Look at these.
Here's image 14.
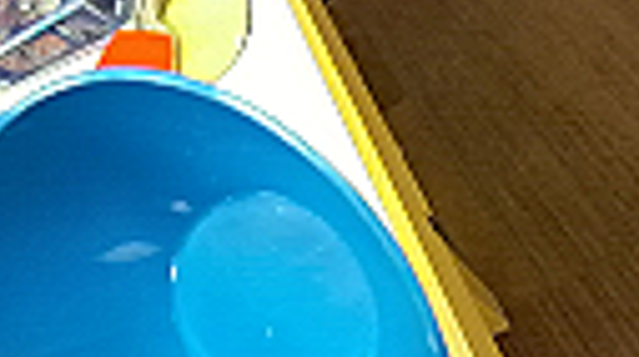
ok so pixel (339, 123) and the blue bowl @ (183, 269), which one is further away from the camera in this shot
Pixel (339, 123) sits farther back.
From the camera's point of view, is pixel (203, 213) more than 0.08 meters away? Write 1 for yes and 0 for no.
1
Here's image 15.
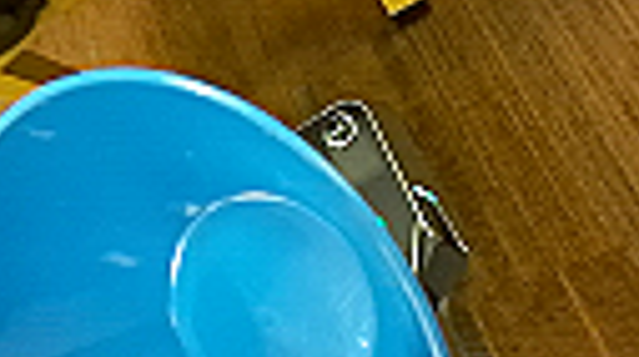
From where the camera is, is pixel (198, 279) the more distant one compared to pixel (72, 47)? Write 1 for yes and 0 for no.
0
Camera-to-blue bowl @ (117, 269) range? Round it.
0.20 meters.
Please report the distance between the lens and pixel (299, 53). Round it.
1.12 meters from the camera.
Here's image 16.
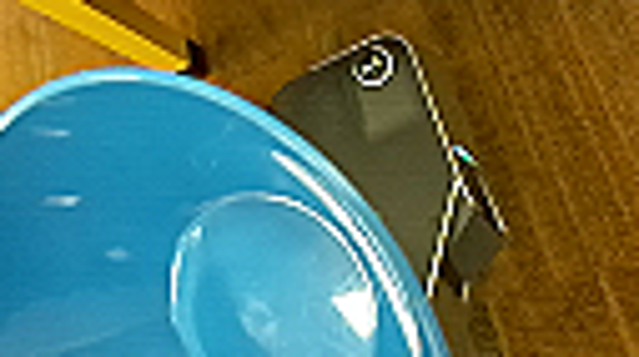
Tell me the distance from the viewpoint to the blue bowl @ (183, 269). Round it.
About 0.20 meters.
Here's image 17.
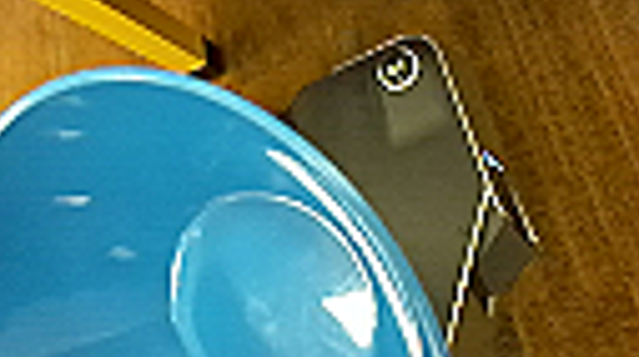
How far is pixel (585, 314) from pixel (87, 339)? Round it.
It comes to 0.73 meters.
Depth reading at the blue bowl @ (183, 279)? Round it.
It's about 0.20 meters away.
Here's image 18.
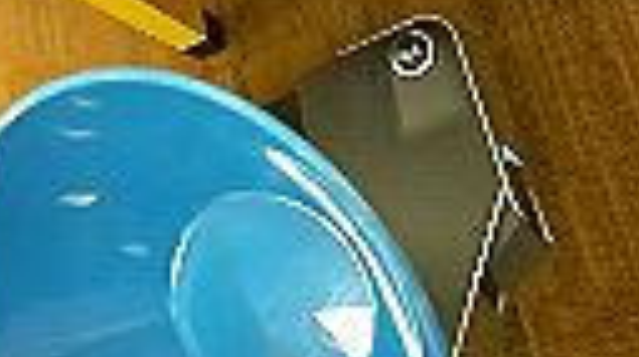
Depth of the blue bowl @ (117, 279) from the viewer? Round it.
0.19 meters from the camera.
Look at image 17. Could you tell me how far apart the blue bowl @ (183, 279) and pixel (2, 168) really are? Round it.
0.08 meters
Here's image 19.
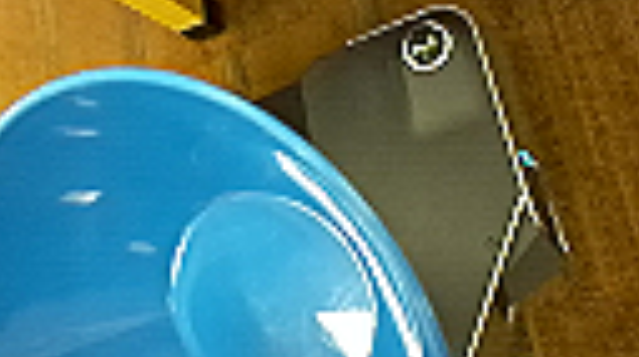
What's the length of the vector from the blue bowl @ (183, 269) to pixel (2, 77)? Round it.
About 1.56 meters.
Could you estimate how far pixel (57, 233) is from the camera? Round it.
Pixel (57, 233) sits about 0.18 meters away.
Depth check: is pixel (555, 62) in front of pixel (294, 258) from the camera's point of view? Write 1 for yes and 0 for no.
0
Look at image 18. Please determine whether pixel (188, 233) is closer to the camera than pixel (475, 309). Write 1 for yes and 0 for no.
1
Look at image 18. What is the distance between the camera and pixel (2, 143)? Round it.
Roughly 0.16 meters from the viewpoint.
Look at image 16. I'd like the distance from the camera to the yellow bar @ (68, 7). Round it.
0.88 meters.
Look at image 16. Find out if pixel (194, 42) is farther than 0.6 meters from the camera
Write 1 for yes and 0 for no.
1
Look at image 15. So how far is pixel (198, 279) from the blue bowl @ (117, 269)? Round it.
Estimated: 0.03 meters.
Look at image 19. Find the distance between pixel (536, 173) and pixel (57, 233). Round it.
Around 0.44 meters.
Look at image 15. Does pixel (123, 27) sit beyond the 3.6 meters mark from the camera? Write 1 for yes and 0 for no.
0
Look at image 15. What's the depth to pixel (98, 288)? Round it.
That's 0.20 meters.
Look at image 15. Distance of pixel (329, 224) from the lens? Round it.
It's roughly 0.17 meters from the lens.
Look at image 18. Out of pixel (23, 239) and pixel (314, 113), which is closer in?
I'd say pixel (23, 239).
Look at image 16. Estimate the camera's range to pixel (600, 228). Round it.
0.70 meters, roughly.
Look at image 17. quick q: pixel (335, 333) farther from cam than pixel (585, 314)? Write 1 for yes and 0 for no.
0
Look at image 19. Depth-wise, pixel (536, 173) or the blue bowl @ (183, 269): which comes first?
Should be the blue bowl @ (183, 269).
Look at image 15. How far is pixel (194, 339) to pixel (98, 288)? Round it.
approx 0.05 meters
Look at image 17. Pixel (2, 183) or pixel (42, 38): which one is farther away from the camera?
I'd go with pixel (42, 38).
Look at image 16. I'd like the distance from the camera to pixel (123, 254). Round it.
The camera is 0.20 meters from pixel (123, 254).
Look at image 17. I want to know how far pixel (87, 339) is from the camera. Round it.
0.19 meters from the camera.
